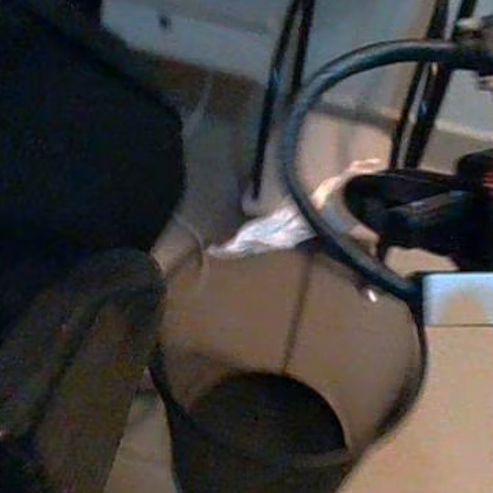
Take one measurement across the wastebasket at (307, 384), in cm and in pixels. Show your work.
Actual size: about 22.7 cm
Endpoints: (167, 415), (425, 358)
Size in the image = sqrt((425 - 167)^2 + (415 - 358)^2) = 264 px
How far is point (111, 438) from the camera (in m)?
0.081
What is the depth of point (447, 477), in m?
0.703
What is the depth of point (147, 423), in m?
0.689
